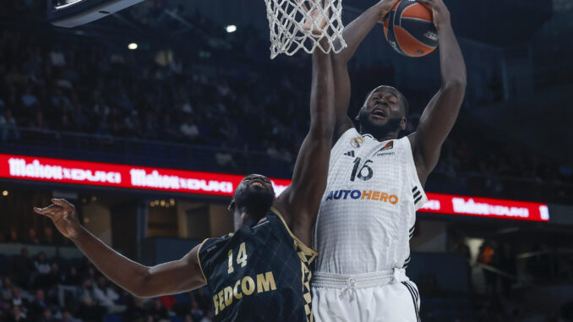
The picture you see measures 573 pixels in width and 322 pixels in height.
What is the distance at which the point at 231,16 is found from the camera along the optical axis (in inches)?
723

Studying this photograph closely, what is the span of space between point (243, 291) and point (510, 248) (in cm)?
1711

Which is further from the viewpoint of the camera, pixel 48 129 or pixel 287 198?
pixel 48 129

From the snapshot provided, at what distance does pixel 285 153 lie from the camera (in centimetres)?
1441

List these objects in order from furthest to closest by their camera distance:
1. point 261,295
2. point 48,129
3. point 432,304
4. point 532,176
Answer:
point 532,176, point 432,304, point 48,129, point 261,295

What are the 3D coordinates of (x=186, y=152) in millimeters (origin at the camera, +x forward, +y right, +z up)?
(13117, -1682, 142)

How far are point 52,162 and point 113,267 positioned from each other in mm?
8117

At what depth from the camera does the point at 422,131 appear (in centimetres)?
340

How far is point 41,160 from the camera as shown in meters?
11.2

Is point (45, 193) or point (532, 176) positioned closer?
point (45, 193)

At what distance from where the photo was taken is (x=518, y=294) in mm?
17750

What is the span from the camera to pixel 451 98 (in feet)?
11.0

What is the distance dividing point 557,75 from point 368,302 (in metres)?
18.7

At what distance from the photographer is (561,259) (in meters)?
17.8

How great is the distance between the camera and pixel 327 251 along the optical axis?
3.34m

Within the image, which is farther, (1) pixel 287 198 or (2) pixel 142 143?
(2) pixel 142 143

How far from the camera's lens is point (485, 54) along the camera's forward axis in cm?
2205

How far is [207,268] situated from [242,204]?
1.05ft

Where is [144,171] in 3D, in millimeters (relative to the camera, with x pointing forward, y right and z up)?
(11945, -2165, -168)

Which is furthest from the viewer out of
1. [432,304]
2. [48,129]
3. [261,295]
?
[432,304]

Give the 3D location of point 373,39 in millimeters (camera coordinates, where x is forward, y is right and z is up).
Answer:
(20031, 2222, 3121)

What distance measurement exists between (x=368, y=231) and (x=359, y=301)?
29 centimetres

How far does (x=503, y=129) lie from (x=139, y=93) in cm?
1092
